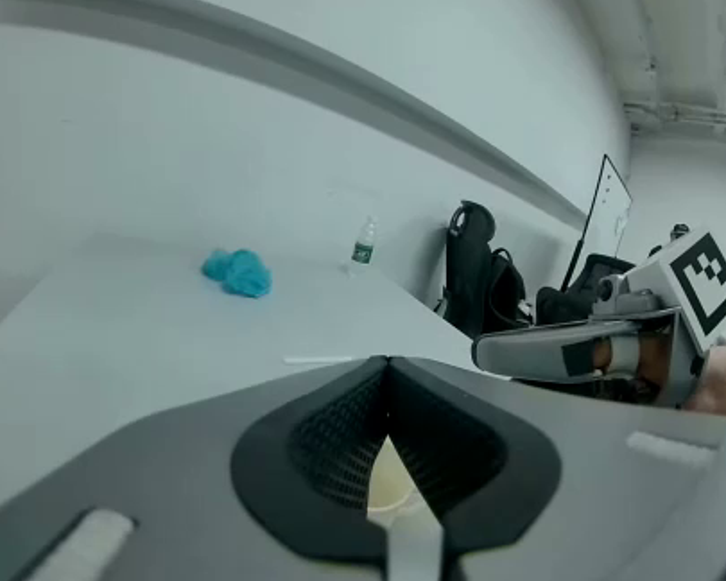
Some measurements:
Input: How much distance separates the camera from the cup at pixel x=391, y=483? Give it in mm. No need to be exact. Don't use digits.
Output: three hundred twenty millimetres
Input: Where along the depth axis is pixel x=192, y=40, counting from the camera? Give it in mm. No need to be exact. Don't use digits.
Output: five hundred sixty-nine millimetres
Input: Which object has the greater depth, pixel x=459, y=176 or pixel x=608, y=217?
Output: pixel x=608, y=217
Input: Report the depth value at pixel x=490, y=15. Give it in mm. No need to be exact. Don't use digits.
Output: eight hundred thirty-eight millimetres
